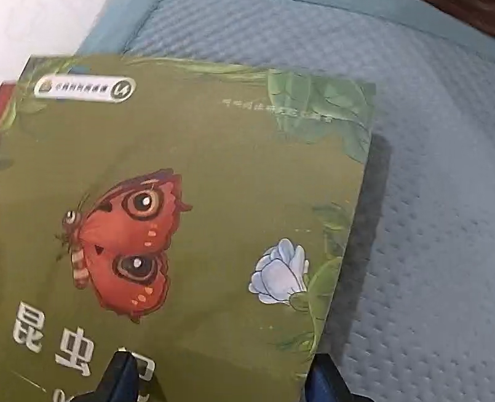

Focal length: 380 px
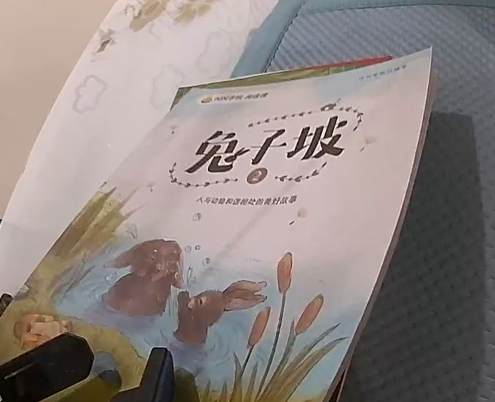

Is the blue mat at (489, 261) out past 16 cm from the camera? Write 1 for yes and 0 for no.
0
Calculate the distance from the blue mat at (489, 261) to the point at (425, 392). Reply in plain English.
The 3D distance between the blue mat at (489, 261) and the point at (425, 392) comes to 5.4 cm.
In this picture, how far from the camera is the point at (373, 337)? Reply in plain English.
The picture puts the point at (373, 337) at a depth of 13.7 cm.
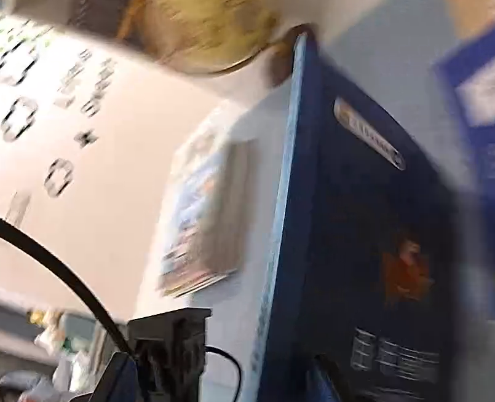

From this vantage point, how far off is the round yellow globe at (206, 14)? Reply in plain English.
The picture puts the round yellow globe at (206, 14) at a depth of 50.0 cm.
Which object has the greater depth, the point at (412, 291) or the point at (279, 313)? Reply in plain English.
Of the point at (412, 291) and the point at (279, 313), the one sitting further away is the point at (412, 291).
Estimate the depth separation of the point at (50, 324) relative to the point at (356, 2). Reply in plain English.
The extra depth of the point at (50, 324) over the point at (356, 2) is 133.8 cm.
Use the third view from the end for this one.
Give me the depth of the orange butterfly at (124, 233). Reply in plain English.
The orange butterfly at (124, 233) lies at roughly 11.8 cm from the camera.
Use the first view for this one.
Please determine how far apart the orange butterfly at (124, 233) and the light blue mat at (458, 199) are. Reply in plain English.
A straight line from the orange butterfly at (124, 233) to the light blue mat at (458, 199) would be 11.8 cm long.
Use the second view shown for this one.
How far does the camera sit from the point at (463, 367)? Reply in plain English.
The distance between the lens and the point at (463, 367) is 11.1 cm.
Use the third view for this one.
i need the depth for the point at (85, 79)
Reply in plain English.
From the lens, the point at (85, 79) is about 192.4 cm away.
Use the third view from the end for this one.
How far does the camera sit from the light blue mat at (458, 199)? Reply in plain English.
The distance from the camera to the light blue mat at (458, 199) is 12.5 cm.
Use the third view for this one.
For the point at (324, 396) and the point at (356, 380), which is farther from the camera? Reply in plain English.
Given the point at (324, 396) and the point at (356, 380), the farther one from the lens is the point at (356, 380).
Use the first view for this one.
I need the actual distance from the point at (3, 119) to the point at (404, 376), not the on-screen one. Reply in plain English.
The distance from the point at (3, 119) to the point at (404, 376) is 18.6 cm.
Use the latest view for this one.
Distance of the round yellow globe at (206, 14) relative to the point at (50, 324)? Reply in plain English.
The 3D distance between the point at (50, 324) and the round yellow globe at (206, 14) comes to 194.7 cm.
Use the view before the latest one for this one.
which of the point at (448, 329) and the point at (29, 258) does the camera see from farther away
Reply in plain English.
Looking at the point at (448, 329) and the point at (29, 258), the one further back is the point at (29, 258).
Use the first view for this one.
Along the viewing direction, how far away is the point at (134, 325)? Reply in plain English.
From where the picture was taken, the point at (134, 325) is about 10.9 cm away.
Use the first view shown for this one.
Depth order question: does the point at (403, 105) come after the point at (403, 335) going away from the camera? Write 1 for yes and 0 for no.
1
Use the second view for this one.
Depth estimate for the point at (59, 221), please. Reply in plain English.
The distance from the camera to the point at (59, 221) is 38.0 cm.
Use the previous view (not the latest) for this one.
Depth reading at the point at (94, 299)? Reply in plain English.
The camera's distance to the point at (94, 299) comes out to 15.1 cm.
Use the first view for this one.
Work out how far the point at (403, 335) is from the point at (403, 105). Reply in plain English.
A string stretched from the point at (403, 335) to the point at (403, 105) would measure 8.8 cm.
